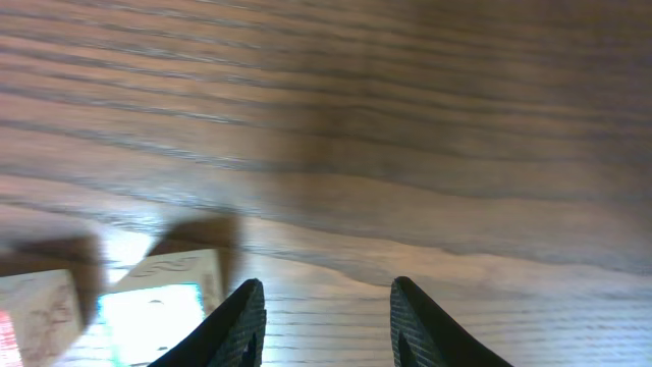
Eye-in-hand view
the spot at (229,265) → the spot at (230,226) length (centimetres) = 1.6
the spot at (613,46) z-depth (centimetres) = 14.0
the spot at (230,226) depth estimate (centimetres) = 13.2
